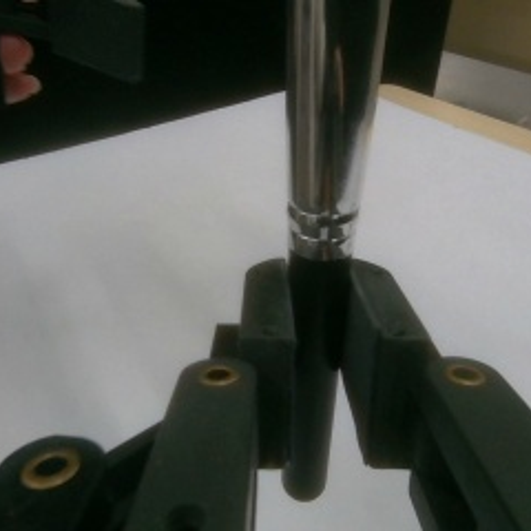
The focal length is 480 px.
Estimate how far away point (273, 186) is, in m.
0.393
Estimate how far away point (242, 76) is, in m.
0.975
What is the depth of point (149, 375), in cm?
24.5
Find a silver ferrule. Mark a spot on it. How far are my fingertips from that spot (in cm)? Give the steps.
Where the fingertips would meet: at (307, 293), depth ≈ 11.2 cm
Silver ferrule: at (337, 27), depth ≈ 5.8 cm
Forward = object depth - fingertip depth = 5.8 - 11.2 = -5.4 cm
Right of the fingertips ≈ -0.1 cm
Down from the fingertips ≈ -3.6 cm
Total distance = √(forward² + right² + down²) = √((-5.4)² + (-0.1)² + (-3.6)²) = 6.5 cm
